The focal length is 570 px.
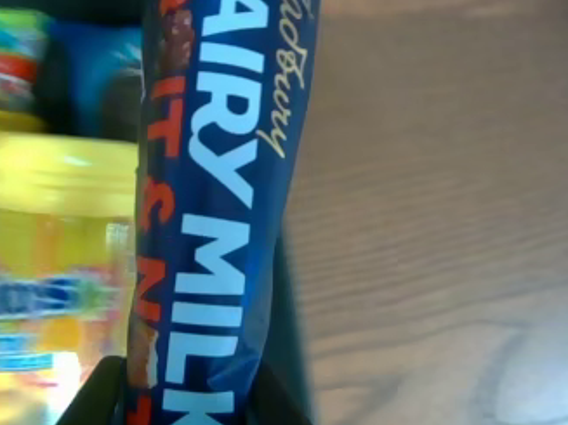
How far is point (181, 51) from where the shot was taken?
74 millimetres

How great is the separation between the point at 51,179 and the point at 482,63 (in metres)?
0.288

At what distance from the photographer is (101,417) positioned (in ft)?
0.227

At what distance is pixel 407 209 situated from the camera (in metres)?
0.306

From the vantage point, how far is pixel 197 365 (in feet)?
0.243

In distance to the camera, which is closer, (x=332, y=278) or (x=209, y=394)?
(x=209, y=394)

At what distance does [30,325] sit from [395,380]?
194 millimetres

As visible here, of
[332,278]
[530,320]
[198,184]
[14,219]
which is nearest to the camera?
[198,184]

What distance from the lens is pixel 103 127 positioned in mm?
192

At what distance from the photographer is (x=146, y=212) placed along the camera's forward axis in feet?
0.249

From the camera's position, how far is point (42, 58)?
198mm

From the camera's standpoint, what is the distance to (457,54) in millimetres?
343

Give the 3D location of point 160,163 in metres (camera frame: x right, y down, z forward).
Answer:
(-0.017, -0.007, 0.074)

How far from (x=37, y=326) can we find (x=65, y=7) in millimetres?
124

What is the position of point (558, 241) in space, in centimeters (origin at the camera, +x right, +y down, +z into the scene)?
(15.4, 1.6, 35.6)

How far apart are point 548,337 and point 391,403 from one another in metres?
0.110

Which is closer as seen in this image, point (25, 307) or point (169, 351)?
point (169, 351)

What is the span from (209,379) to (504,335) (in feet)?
0.923

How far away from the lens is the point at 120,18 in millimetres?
207

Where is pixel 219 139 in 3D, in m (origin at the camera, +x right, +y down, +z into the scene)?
(-0.009, -0.010, 0.073)

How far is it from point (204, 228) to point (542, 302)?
31.1 cm

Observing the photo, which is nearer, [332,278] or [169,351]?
[169,351]

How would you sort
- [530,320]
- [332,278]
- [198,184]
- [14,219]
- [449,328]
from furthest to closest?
[530,320] → [449,328] → [332,278] → [14,219] → [198,184]
